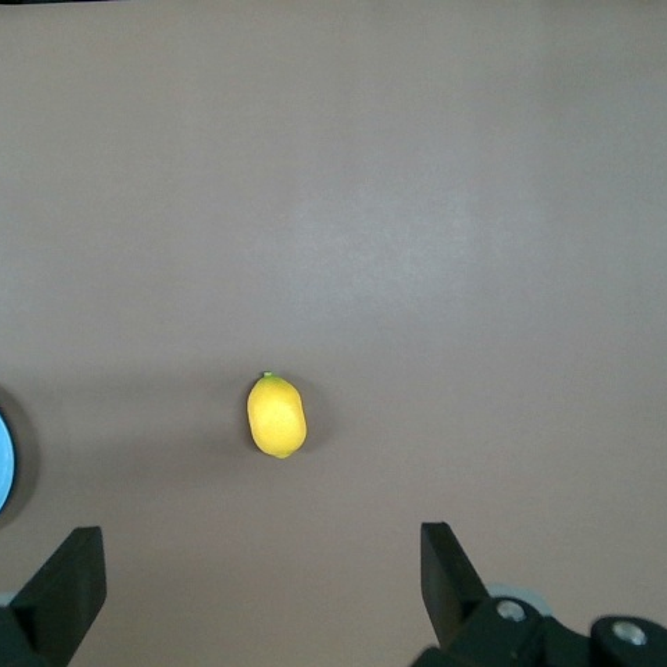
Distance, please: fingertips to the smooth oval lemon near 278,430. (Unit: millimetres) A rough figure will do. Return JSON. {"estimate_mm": 394}
